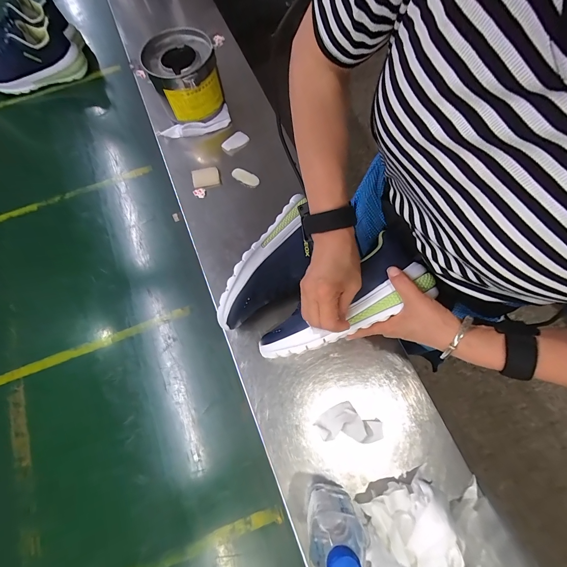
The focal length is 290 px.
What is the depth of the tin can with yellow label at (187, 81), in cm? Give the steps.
Opposite edges: (172, 28), (192, 122)
Physical size ≈ 20.0 cm
Apparent size = √((192 − 172)² + (122 − 28)²) = 96 px
Distance = focal length × physical size / apparent size = 290 × 20.0 / 96 = 60.4 cm
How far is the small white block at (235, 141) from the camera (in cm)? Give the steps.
Opposite edges: (224, 151), (246, 134)
Physical size ≈ 6.0 cm
Apparent size = √((246 − 224)² + (151 − 134)²) = 28 px
Distance = focal length × physical size / apparent size = 290 × 6.0 / 28 = 62.1 cm
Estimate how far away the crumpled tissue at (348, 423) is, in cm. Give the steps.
Opposite edges: (313, 423), (382, 428)
Physical size ≈ 10.5 cm
Apparent size = √((382 − 313)² + (428 − 423)²) = 69 px
Distance = focal length × physical size / apparent size = 290 × 10.5 / 69 = 44.1 cm
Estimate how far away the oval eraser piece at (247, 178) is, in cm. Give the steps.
Opposite edges: (232, 171), (259, 184)
Physical size ≈ 6.3 cm
Apparent size = √((259 − 232)² + (184 − 171)²) = 30 px
Distance = focal length × physical size / apparent size = 290 × 6.3 / 30 = 60.9 cm
